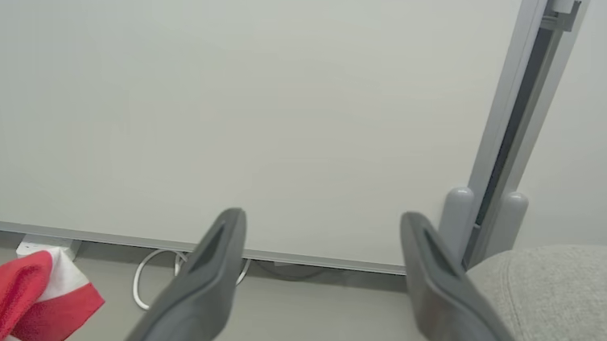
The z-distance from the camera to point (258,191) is 61.1cm.
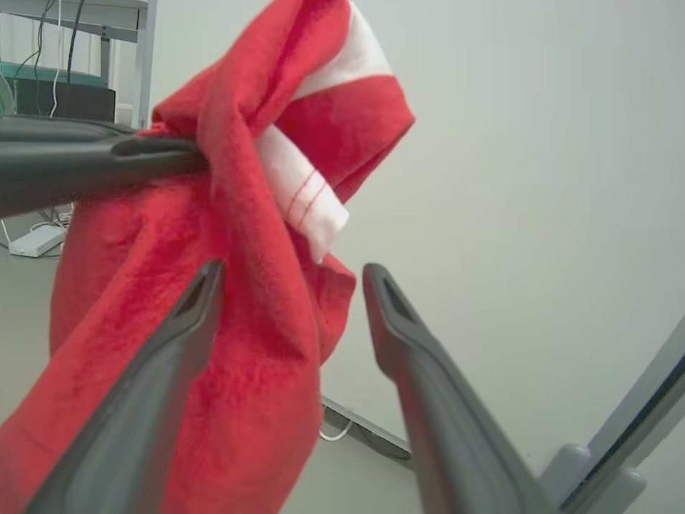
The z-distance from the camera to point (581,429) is 56.4cm.
